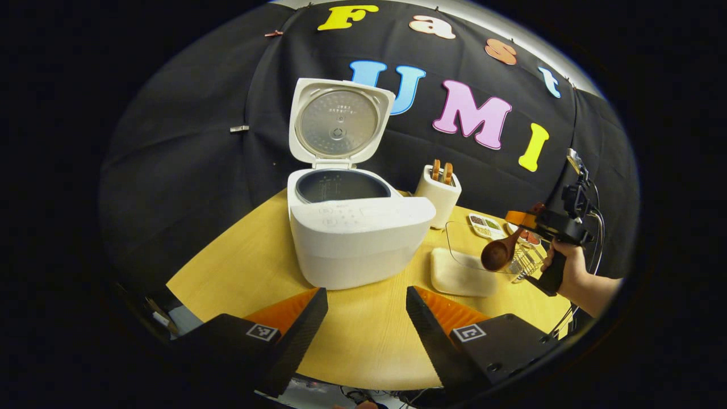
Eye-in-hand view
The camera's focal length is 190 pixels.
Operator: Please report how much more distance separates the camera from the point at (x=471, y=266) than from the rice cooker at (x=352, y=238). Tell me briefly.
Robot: 6.9 inches more distance.
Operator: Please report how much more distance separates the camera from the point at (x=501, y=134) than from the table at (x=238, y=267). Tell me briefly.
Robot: 11.3 inches more distance.
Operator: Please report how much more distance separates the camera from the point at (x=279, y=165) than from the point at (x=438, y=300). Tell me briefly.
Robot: 28.4 inches more distance.
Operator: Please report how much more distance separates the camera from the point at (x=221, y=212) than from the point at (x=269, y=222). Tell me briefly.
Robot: 9.9 inches more distance.
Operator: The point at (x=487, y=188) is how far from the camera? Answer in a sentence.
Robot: That's 28.8 inches.
